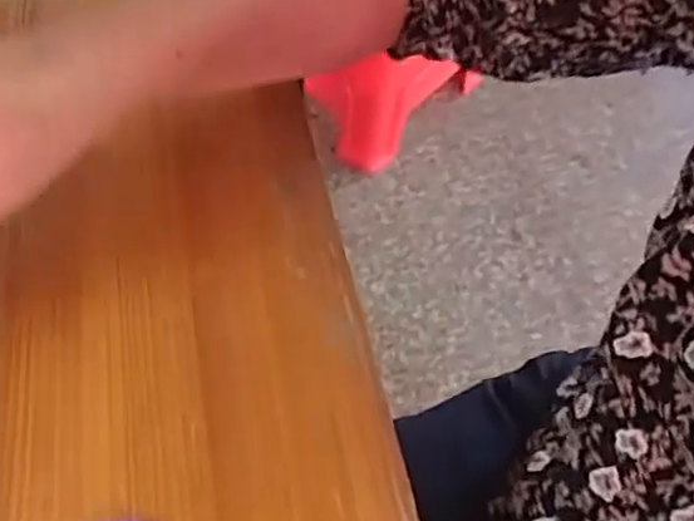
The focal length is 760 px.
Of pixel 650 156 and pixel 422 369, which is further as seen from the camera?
pixel 650 156

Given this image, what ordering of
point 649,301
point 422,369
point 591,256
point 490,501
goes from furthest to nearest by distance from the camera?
point 591,256
point 422,369
point 490,501
point 649,301

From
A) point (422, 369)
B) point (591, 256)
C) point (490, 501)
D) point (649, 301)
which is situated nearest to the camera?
point (649, 301)

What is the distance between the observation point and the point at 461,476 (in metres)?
0.42

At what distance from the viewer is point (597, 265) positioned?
1.27 metres

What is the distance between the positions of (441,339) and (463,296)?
9.0 centimetres

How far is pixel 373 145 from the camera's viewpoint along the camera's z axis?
139.2 centimetres

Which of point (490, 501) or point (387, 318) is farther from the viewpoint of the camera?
point (387, 318)

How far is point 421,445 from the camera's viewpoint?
45.7cm

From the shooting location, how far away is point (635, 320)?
1.046 ft

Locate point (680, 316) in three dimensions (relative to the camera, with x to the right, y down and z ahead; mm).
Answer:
(120, 19, 309)

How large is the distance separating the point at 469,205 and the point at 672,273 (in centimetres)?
102.7

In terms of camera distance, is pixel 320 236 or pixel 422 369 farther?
pixel 422 369

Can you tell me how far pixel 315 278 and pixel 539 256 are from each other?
100.0cm

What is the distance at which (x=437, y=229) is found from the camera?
4.255ft

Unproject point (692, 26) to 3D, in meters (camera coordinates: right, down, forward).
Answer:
(0.129, -0.089, 0.306)

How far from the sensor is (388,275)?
48.97 inches

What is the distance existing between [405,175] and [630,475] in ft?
3.44

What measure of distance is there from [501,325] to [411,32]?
0.88 meters

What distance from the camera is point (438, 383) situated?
114.9 cm

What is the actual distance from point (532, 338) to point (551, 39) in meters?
0.89

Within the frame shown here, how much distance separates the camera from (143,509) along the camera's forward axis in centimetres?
25.9

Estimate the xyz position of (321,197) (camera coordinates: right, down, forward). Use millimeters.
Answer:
(-12, -29, 346)
